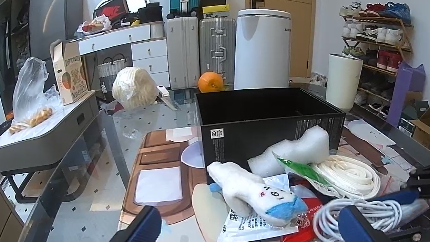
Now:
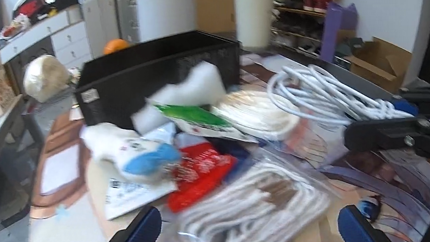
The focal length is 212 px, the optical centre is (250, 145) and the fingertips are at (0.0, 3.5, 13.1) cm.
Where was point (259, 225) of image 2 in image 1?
out of view
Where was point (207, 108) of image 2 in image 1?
[311, 166]
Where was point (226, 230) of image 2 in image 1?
out of view
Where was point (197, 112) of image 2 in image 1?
[309, 170]
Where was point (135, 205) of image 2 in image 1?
[253, 239]
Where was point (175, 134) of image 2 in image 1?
[290, 185]
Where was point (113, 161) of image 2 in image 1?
[247, 201]
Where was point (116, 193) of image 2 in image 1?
[237, 225]
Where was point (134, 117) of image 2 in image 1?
[251, 161]
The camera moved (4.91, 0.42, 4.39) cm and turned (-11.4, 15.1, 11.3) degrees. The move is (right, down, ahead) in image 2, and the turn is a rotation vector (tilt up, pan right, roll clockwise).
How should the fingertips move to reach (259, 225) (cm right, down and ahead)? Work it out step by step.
Same point in image 1: out of view, so can't triangulate
Depth ≈ 11.5 cm
Right of the camera ≈ 0.5 cm
Down from the camera ≈ 4.6 cm
Offset = (right, down, depth) − fingertips = (0.5, 4.6, 11.5) − (0.0, 3.5, 13.1) = (0.5, 1.1, -1.6) cm
Between the fingers? yes
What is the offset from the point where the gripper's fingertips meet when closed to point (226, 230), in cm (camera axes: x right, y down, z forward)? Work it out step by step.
Same point in image 1: out of view, so can't triangulate
Depth ≈ 11.2 cm
Right of the camera ≈ -1.4 cm
Down from the camera ≈ 4.8 cm
Offset = (right, down, depth) − fingertips = (-1.4, 4.8, 11.2) − (0.0, 3.5, 13.1) = (-1.4, 1.3, -1.9) cm
Between the fingers? yes
